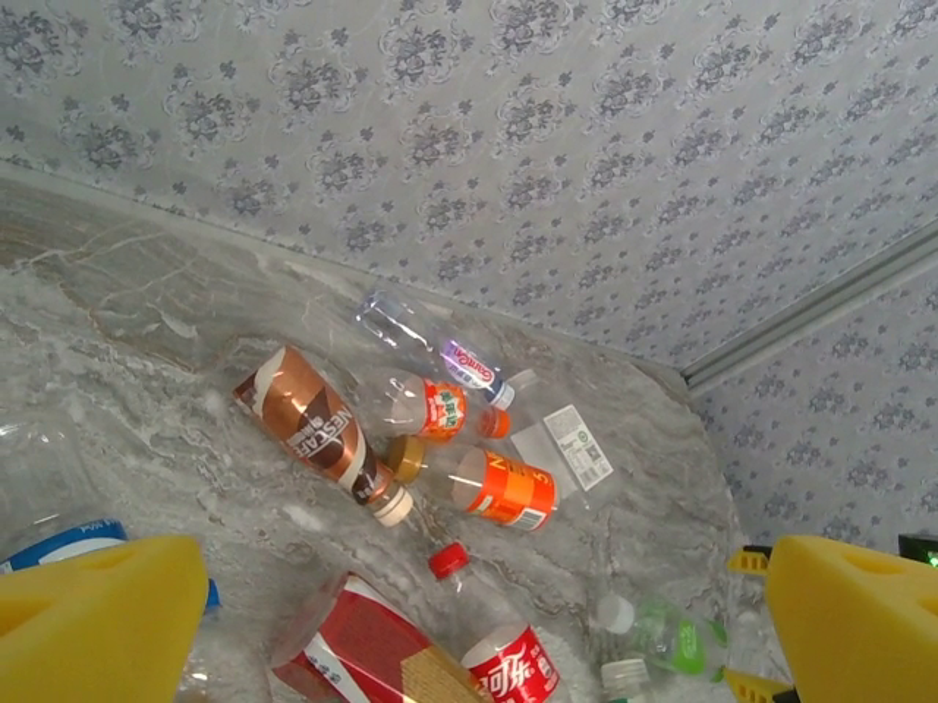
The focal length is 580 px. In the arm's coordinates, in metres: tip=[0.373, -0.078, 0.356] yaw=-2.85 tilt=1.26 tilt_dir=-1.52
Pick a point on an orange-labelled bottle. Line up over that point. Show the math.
Orange-labelled bottle: pixel (506, 491)
Where the gripper would land: below the image
Error right in the image ~ 0.232 m
Error up in the image ~ 0.208 m
Image right, in the arm's axes = (cos(yaw), sin(yaw)) = (cos(-2.85), sin(-2.85)) = (-0.958, -0.287)
Image up, in the arm's axes = (-sin(yaw), cos(yaw)) = (0.287, -0.958)
Move = error right * image right + error up * image up = 0.232 * (-0.958, -0.287) + 0.208 * (0.287, -0.958) = (-0.163, -0.266) m
New position = tip + move = (0.373, -0.078) + (-0.163, -0.266) = (0.210, -0.344) m
Length of the move = sqrt((-0.163)**2 + (-0.266)**2) = 0.312 m
Lined up to begin with (within 0.02 m)? 0.312 >= 0.02, so no
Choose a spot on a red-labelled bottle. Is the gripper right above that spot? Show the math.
Red-labelled bottle: pixel (506, 667)
Where the gripper would land: below the image
Error right in the image ~ 0.232 m
Error up in the image ~ 0.070 m
Image right, in the arm's axes = (cos(yaw), sin(yaw)) = (cos(-2.85), sin(-2.85)) = (-0.958, -0.287)
Image up, in the arm's axes = (-sin(yaw), cos(yaw)) = (0.287, -0.958)
Move = error right * image right + error up * image up = 0.232 * (-0.958, -0.287) + 0.070 * (0.287, -0.958) = (-0.202, -0.134) m
New position = tip + move = (0.373, -0.078) + (-0.202, -0.134) = (0.171, -0.212) m
Length of the move = sqrt((-0.202)**2 + (-0.134)**2) = 0.242 m
Lined up (within 0.02 m)? 0.242 >= 0.02, so no
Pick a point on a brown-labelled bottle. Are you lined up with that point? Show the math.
Brown-labelled bottle: pixel (315, 428)
Where the gripper would land: below the image
Error right in the image ~ 0.055 m
Error up in the image ~ 0.203 m
Image right, in the arm's axes = (cos(yaw), sin(yaw)) = (cos(-2.85), sin(-2.85)) = (-0.958, -0.287)
Image up, in the arm's axes = (-sin(yaw), cos(yaw)) = (0.287, -0.958)
Move = error right * image right + error up * image up = 0.055 * (-0.958, -0.287) + 0.203 * (0.287, -0.958) = (0.006, -0.210) m
New position = tip + move = (0.373, -0.078) + (0.006, -0.210) = (0.379, -0.288) m
Length of the move = sqrt(0.006**2 + (-0.210)**2) = 0.210 m
Lined up (within 0.02 m)? 0.210 >= 0.02, so no
